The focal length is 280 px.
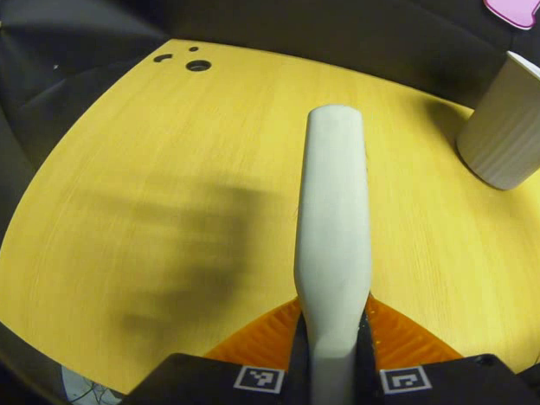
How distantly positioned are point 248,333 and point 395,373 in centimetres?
6.6

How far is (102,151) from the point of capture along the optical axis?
0.349 meters

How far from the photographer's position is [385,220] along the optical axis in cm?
34.0

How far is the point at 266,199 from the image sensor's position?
0.339 metres

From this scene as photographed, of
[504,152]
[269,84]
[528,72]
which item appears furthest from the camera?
[269,84]

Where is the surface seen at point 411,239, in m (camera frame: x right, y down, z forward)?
(0.181, 0.059, 0.325)

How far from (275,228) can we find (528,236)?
1.509 ft

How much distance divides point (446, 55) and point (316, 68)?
321 millimetres

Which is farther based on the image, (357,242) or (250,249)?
(250,249)

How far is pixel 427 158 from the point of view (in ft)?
1.407

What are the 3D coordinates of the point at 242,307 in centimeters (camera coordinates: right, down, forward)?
(-3.1, 11.9, 25.8)

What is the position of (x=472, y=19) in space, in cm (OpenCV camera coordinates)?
(41.4, -44.5, 34.4)

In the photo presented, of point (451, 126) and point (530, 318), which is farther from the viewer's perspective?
point (451, 126)

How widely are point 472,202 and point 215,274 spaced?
420mm

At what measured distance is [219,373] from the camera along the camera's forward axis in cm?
7.6

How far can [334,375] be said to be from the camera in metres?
0.094

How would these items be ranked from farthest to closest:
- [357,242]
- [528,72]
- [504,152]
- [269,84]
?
1. [269,84]
2. [504,152]
3. [528,72]
4. [357,242]

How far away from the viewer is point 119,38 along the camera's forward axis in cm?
51.8

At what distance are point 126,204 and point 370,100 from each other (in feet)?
1.651

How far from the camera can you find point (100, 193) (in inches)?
12.26

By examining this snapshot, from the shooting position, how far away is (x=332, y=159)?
135 millimetres

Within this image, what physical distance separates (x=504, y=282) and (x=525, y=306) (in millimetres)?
68

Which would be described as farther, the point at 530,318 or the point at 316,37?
the point at 316,37
